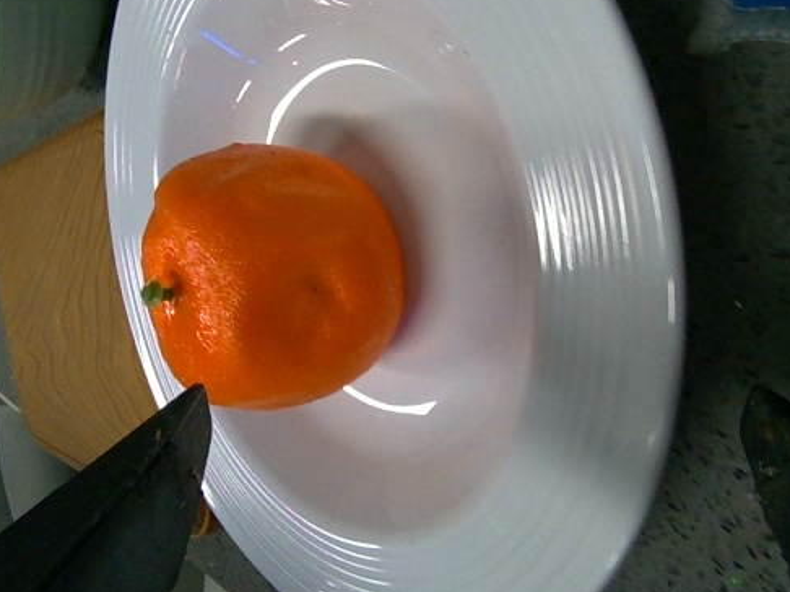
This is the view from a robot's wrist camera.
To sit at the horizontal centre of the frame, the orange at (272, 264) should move right.
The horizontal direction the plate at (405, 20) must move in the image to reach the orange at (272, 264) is left.
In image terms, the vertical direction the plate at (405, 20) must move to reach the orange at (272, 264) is down.
